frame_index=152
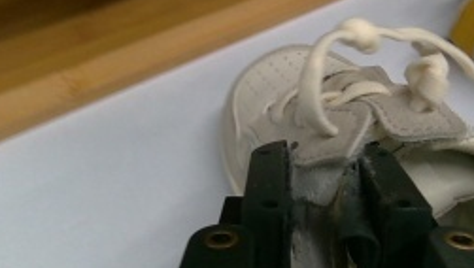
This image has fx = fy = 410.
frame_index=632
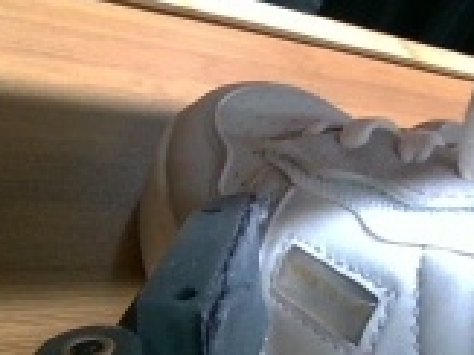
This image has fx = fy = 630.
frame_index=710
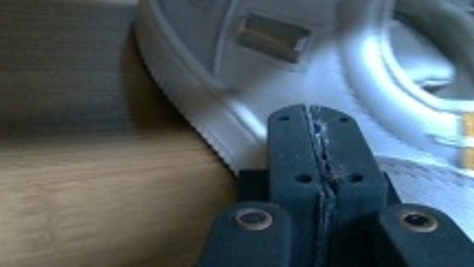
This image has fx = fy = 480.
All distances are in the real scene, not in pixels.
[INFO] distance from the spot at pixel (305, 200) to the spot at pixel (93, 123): 80mm
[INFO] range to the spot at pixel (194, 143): 148mm
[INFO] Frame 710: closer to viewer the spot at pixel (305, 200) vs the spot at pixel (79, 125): the spot at pixel (305, 200)
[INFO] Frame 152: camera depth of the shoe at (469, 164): 114mm
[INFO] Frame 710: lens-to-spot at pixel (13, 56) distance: 145mm
